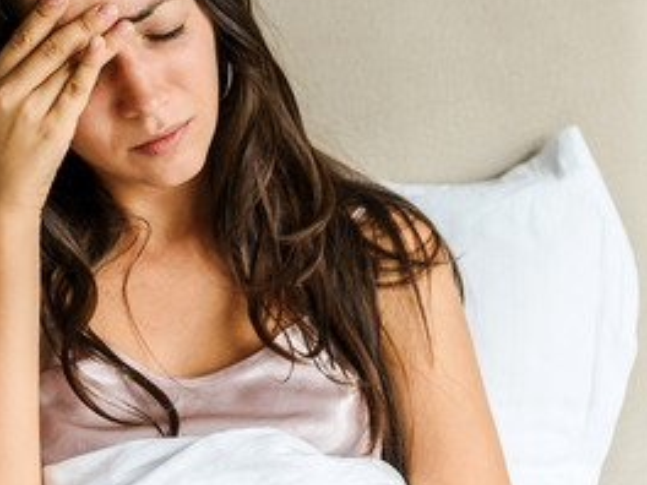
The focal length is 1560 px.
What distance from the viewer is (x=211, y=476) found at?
1.18m

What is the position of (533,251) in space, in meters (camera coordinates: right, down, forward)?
(0.19, 0.01, 1.48)

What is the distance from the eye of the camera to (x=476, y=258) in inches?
58.2

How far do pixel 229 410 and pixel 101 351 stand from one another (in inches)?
4.6

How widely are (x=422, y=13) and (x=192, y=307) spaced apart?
0.41 meters

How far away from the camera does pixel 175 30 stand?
4.04 ft

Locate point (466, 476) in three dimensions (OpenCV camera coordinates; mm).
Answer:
(118, 193, 1292)

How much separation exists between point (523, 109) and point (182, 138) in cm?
46

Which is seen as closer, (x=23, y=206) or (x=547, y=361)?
(x=23, y=206)

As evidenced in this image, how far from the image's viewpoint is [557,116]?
1571 millimetres

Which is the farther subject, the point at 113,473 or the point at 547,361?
the point at 547,361

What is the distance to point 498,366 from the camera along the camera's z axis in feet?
4.83

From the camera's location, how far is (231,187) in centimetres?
135

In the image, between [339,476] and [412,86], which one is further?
[412,86]

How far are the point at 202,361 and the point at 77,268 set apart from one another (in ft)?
0.44

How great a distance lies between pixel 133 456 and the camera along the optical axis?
1.19 metres

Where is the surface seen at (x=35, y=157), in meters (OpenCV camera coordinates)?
(-0.22, -0.06, 1.17)

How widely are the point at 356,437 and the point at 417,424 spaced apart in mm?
54

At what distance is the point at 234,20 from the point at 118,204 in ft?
0.64

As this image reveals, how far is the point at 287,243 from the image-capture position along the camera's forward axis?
132 centimetres

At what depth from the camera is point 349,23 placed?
1.55 metres
